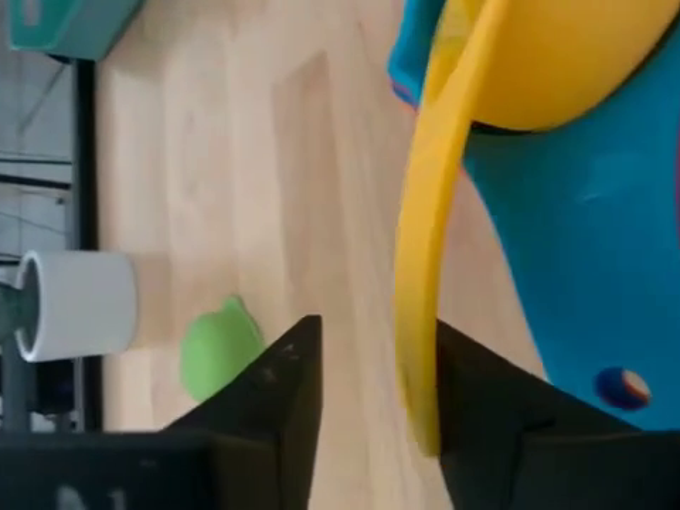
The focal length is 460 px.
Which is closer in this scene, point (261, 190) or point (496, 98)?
point (496, 98)

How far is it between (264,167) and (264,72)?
0.06 metres

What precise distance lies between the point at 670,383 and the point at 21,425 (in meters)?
2.44

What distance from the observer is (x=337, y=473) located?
0.731 ft

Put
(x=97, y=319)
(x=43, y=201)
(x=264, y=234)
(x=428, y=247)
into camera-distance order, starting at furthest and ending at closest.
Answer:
(x=43, y=201)
(x=97, y=319)
(x=264, y=234)
(x=428, y=247)

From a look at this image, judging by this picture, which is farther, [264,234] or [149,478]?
[264,234]

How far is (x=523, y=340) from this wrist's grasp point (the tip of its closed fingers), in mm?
79

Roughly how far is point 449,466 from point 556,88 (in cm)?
7.6

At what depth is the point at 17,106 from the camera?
3.95m

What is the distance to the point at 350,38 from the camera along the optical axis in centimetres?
23.0

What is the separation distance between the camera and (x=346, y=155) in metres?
0.23

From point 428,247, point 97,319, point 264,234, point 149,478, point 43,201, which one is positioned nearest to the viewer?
point 149,478

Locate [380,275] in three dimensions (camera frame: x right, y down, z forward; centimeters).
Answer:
(1.8, 0.9, 21.1)

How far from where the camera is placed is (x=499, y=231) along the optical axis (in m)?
0.11

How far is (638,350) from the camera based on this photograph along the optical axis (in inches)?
3.86

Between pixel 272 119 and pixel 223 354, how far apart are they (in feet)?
0.46

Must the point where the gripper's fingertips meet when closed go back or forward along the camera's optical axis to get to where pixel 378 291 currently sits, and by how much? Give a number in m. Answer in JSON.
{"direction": "forward", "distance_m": 0.101}

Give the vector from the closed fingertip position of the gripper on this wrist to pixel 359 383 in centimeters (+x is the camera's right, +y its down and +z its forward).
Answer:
(0.1, 4.0, 10.6)

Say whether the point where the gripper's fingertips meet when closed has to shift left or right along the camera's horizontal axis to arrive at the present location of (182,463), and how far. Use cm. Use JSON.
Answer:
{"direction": "left", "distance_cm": 2.0}

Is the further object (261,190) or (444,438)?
(261,190)

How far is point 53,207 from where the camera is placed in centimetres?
319.3

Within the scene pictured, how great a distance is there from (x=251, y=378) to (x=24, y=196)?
3.92 meters

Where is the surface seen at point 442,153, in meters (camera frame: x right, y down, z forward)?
(0.017, -0.017, 0.077)

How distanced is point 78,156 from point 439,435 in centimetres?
51.3

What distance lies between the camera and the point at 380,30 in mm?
217

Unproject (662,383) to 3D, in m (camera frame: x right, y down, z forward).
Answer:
(0.068, 0.027, 0.097)

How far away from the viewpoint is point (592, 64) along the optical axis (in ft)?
0.29
